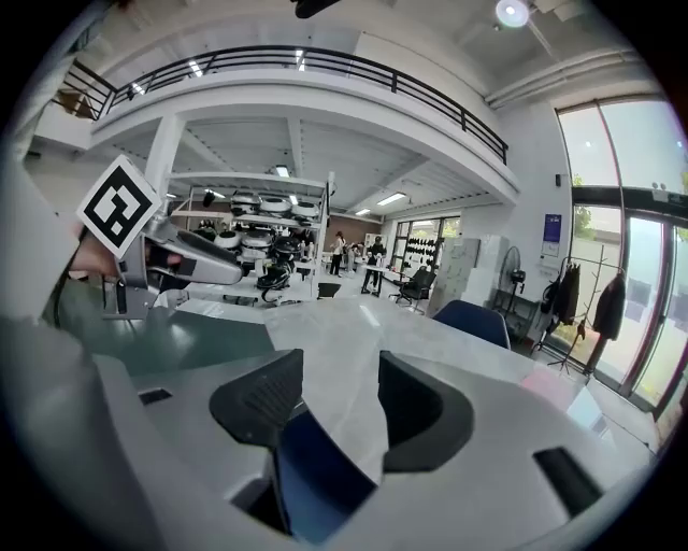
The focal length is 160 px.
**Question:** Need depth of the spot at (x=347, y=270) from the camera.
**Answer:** 6.65 m.

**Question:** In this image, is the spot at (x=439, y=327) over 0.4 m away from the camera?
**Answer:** Yes.

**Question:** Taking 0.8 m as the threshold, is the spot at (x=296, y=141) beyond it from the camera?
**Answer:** Yes.

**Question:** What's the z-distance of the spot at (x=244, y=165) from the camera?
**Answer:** 3.13 m.

